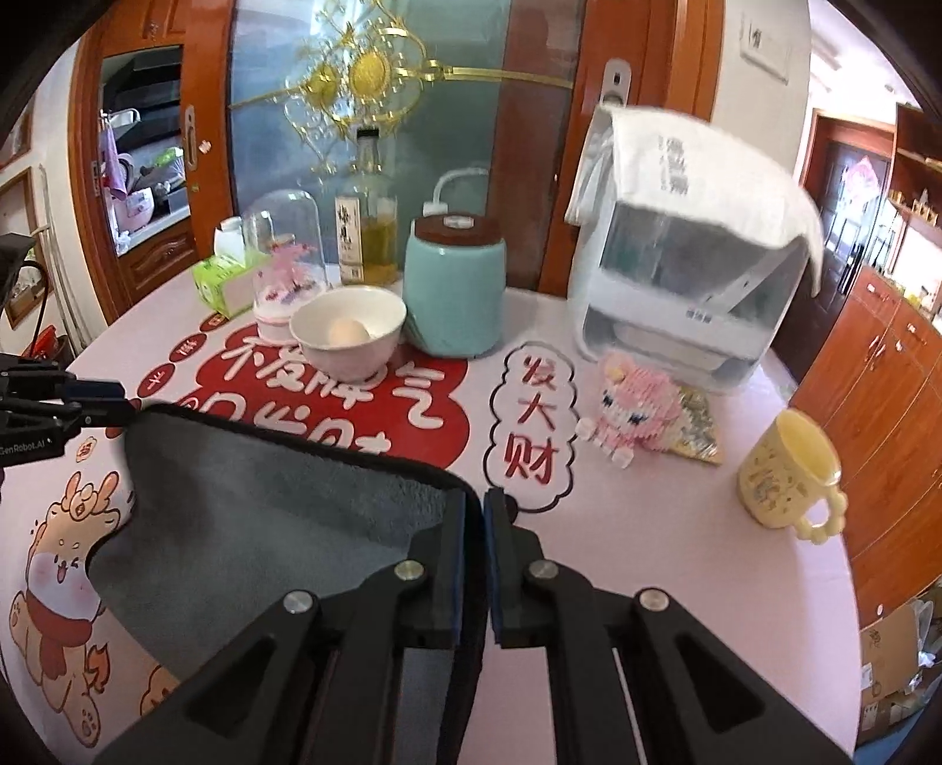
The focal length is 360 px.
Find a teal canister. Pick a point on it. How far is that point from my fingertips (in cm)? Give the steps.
Where the fingertips would meet: at (475, 503), depth: about 12.9 cm
Teal canister: at (456, 253), depth: about 30.4 cm
Forward = object depth - fingertip depth = 30.4 - 12.9 = 17.5 cm
Right of the fingertips: about -1.5 cm
Down from the fingertips: about -17.2 cm
Straight-line distance = sqrt(forward^2 + right^2 + down^2) = sqrt(17.5^2 + (-1.5)^2 + (-17.2)^2) = 24.6 cm
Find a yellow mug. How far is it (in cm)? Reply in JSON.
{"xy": [766, 492], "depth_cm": 23.8}
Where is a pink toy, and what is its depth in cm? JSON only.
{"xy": [639, 410], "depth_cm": 26.9}
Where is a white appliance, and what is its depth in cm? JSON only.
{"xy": [698, 237], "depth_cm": 27.6}
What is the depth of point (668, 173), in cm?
23.0
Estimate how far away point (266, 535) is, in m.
0.206
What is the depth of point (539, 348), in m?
0.415
